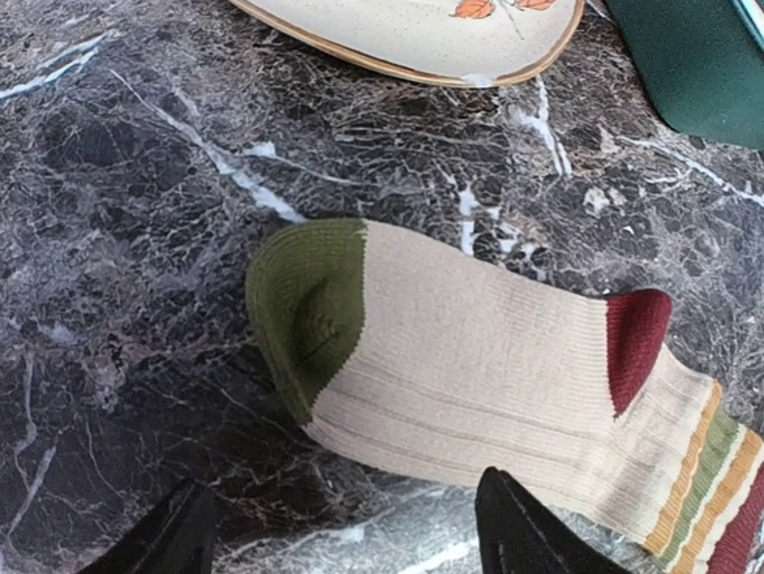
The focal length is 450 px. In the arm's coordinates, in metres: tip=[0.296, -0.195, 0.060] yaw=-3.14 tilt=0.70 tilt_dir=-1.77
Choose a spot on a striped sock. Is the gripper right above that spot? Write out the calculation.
Striped sock: pixel (429, 364)
Spot straight below the gripper: (319, 459)
Gap right in the image ~ 0.038 m
Gap up in the image ~ 0.031 m
Image right, in the arm's axes = (cos(yaw), sin(yaw)) = (cos(-3.14), sin(-3.14)) = (-1.000, -0.002)
Image up, in the arm's axes = (-sin(yaw), cos(yaw)) = (0.002, -1.000)
Move = gap right * image right + gap up * image up = 0.038 * (-1.000, -0.002) + 0.031 * (0.002, -1.000) = (-0.038, -0.031) m
New position = tip + move = (0.296, -0.195) + (-0.038, -0.031) = (0.258, -0.226) m
Length of the move = sqrt((-0.038)**2 + (-0.031)**2) = 0.049 m
Lined up (within 0.02 m)? 0.049 >= 0.02, so no
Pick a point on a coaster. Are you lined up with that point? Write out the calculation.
Coaster: pixel (493, 25)
Spot straight below the gripper: (319, 459)
Gap right in the image ~ 0.079 m
Gap up in the image ~ 0.178 m
Image right, in the arm's axes = (cos(yaw), sin(yaw)) = (cos(-3.14), sin(-3.14)) = (-1.000, -0.002)
Image up, in the arm's axes = (-sin(yaw), cos(yaw)) = (0.002, -1.000)
Move = gap right * image right + gap up * image up = 0.079 * (-1.000, -0.002) + 0.178 * (0.002, -1.000) = (-0.079, -0.178) m
New position = tip + move = (0.296, -0.195) + (-0.079, -0.178) = (0.217, -0.373) m
Length of the move = sqrt((-0.079)**2 + (-0.178)**2) = 0.195 m
Lined up (within 0.02 m)? 0.195 >= 0.02, so no
